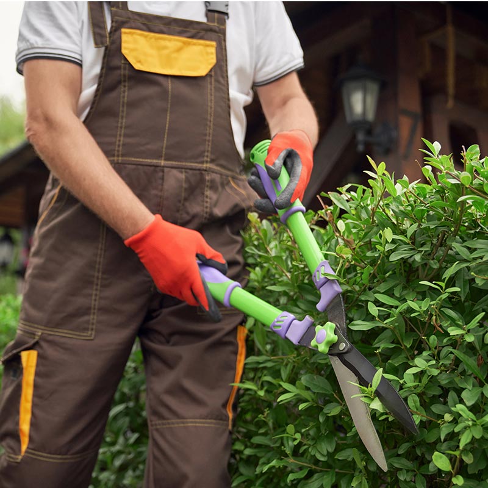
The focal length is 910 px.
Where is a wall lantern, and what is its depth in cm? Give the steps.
Pixel: (365, 108)
Opposite edges: (352, 66), (379, 152)
Apparent size = √((379 − 352)² + (152 − 66)²) = 90 px
True size ≈ 35.4 cm
Depth = focal length × true size / apparent size = 910 × 35.4 / 90 = 357.9 cm
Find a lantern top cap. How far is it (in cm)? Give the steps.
Pixel: (360, 74)
Opposite edges: (343, 74), (382, 78)
Apparent size = √((382 − 343)² + (78 − 74)²) = 39 px
True size ≈ 15.7 cm
Depth = focal length × true size / apparent size = 910 × 15.7 / 39 = 366.3 cm
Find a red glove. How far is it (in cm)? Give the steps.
Pixel: (175, 258)
Opposite edges: (143, 229), (210, 296)
Apparent size = √((210 − 143)² + (296 − 229)²) = 95 px
True size ≈ 15.5 cm
Depth = focal length × true size / apparent size = 910 × 15.5 / 95 = 148.5 cm
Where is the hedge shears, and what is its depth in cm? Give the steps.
Pixel: (311, 330)
Opposite edges: (250, 155), (387, 467)
Apparent size = √((387 − 250)² + (467 − 155)²) = 341 px
True size ≈ 52.0 cm
Depth = focal length × true size / apparent size = 910 × 52.0 / 341 = 138.8 cm
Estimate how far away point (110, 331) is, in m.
1.577
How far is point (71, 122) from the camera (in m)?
1.538
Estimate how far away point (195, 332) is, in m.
1.608
